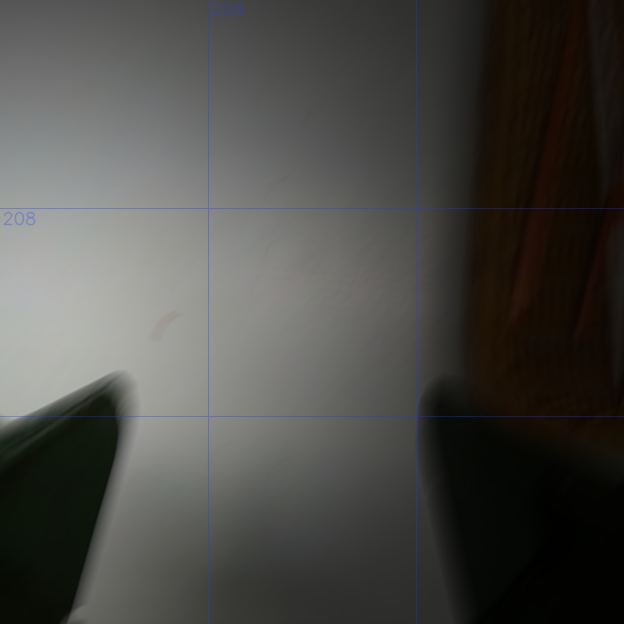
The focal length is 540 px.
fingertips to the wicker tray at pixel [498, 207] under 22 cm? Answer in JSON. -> {"value": true}
